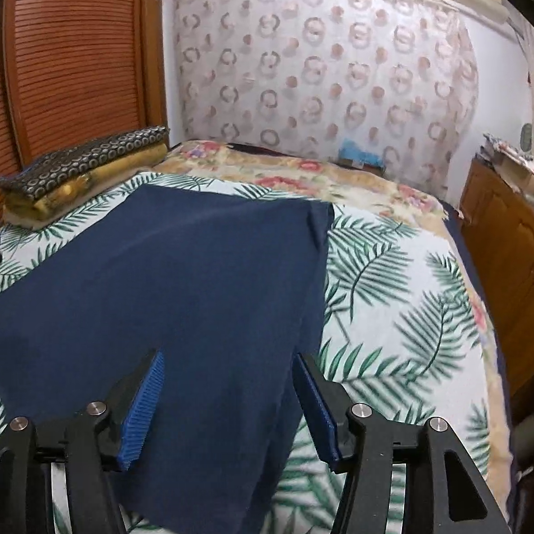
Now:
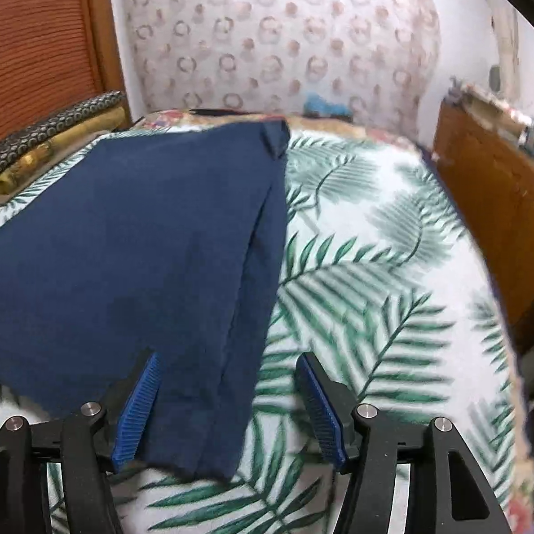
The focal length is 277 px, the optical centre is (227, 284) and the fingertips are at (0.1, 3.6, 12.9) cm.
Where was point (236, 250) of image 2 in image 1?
[271, 348]
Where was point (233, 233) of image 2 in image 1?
[270, 327]
